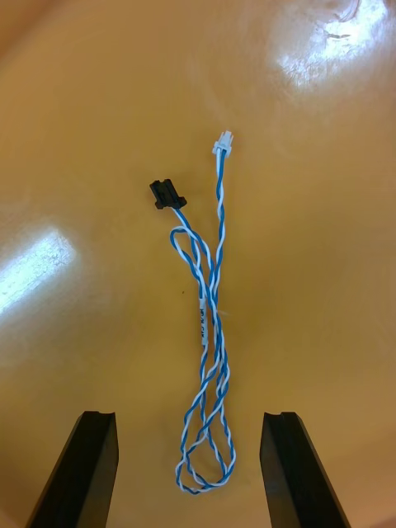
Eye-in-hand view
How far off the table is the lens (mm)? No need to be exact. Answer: About 127mm.
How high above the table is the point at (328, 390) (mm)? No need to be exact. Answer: About 0mm.
